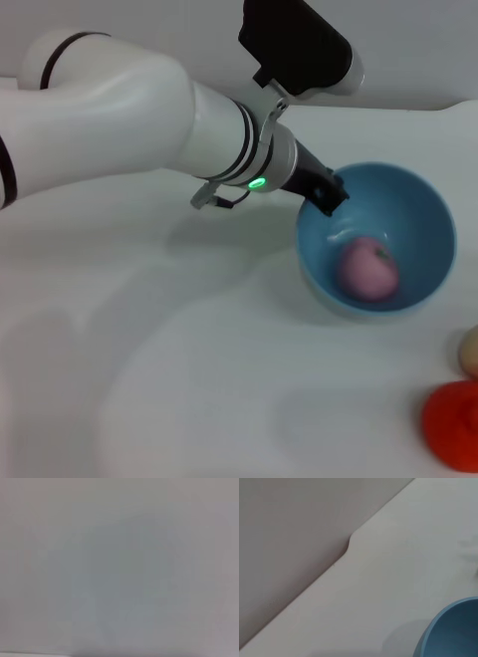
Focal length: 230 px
Is the gap between the camera and the grey wall near x=283, y=534 smaller than 20 centimeters? (Y/N)

N

Is the gap between the camera and pixel x=361, y=622 smaller than 55 centimeters? (Y/N)

Y

Is the gap between the camera and pixel x=372, y=567 smaller than 60 centimeters? (Y/N)

Y

Is the gap between the camera and pixel x=262, y=522 smaller than 53 centimeters? (Y/N)

Y

Is the gap between the camera and pixel x=416, y=553 smaller than 20 centimeters? (Y/N)

N

